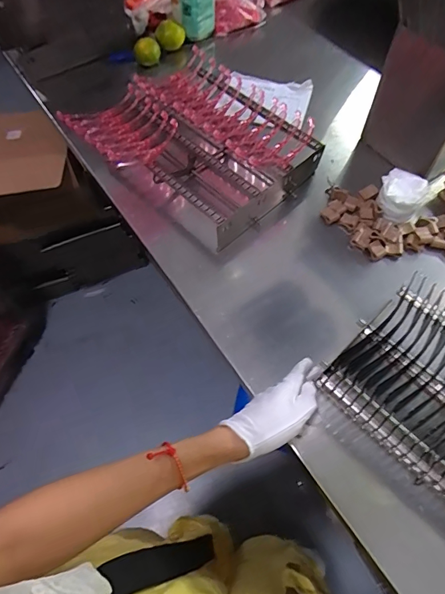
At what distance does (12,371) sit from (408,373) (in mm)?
1325

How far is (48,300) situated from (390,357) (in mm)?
1274

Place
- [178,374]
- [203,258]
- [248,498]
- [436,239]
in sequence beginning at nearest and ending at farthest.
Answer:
[436,239] < [248,498] < [203,258] < [178,374]

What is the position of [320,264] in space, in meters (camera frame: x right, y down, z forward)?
(0.286, -0.094, 1.172)

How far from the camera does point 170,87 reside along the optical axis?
0.695 metres

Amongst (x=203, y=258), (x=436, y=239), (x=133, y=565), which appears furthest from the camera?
(x=203, y=258)

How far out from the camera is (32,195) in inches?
39.74

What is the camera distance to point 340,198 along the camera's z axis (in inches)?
26.64

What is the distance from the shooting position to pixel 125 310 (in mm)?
1529

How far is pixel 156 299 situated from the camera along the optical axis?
1.521m

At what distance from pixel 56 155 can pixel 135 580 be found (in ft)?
2.906

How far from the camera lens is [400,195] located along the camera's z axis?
2.050 feet

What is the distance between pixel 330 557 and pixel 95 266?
46.11 inches

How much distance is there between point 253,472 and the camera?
116.6cm

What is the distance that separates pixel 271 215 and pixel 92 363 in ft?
3.550

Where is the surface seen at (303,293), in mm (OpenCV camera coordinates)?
(249, -11, 1239)

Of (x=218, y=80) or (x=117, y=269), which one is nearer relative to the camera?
(x=218, y=80)

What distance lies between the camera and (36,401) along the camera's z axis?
1438 millimetres

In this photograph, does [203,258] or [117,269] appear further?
[117,269]

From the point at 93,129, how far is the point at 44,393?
1114 millimetres

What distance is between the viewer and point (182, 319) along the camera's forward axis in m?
1.524

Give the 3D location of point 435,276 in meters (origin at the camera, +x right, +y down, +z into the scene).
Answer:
(0.330, -0.031, 0.623)

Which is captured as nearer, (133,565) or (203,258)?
(133,565)
